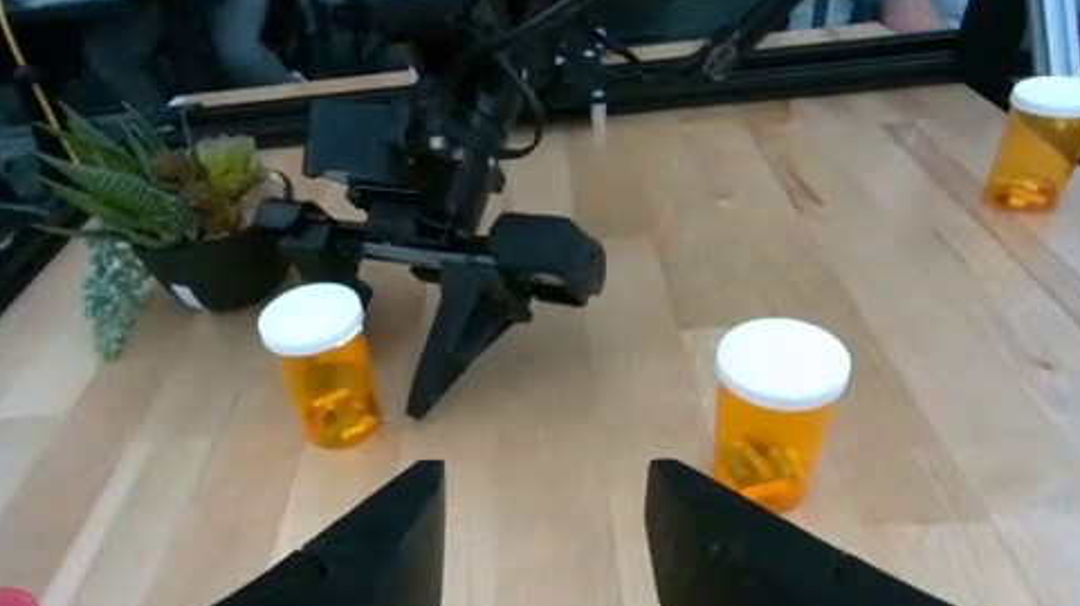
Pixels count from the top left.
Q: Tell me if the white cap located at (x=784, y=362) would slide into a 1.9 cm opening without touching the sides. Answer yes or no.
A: no
